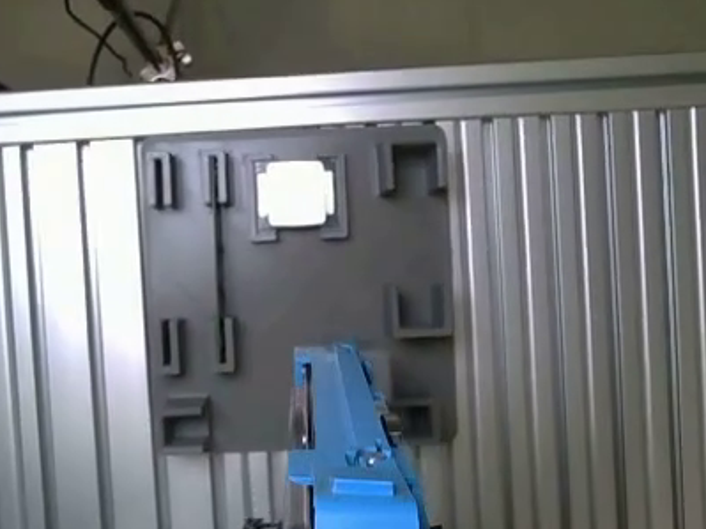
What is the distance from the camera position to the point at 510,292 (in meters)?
0.492

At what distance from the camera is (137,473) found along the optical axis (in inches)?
18.34

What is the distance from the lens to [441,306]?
0.451 m

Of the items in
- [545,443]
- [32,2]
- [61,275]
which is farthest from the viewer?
[32,2]

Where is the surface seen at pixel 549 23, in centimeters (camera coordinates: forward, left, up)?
(136.9, -37.0, 45.7)

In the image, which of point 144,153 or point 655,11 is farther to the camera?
point 655,11

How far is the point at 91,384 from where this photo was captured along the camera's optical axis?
46.4 cm

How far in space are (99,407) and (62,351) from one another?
47 mm

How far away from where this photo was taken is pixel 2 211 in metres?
0.461

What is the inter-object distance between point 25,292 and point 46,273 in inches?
0.78

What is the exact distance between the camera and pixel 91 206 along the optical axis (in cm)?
46.7

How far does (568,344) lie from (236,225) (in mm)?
243

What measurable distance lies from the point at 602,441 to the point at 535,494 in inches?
2.34

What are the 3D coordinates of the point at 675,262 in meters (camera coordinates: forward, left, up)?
(0.502, -0.222, 0.001)

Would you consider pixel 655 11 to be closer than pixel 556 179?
No

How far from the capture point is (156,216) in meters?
0.461

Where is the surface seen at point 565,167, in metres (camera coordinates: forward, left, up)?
(0.496, -0.145, 0.067)

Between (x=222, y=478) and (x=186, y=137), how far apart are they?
9.34 inches

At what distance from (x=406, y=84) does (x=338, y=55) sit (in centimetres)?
88.2

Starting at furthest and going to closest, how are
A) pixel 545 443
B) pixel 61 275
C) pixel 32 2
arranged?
pixel 32 2
pixel 545 443
pixel 61 275

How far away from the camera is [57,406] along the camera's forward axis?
46.0 centimetres

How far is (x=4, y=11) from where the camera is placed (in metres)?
1.271

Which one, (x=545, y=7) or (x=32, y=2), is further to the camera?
(x=545, y=7)
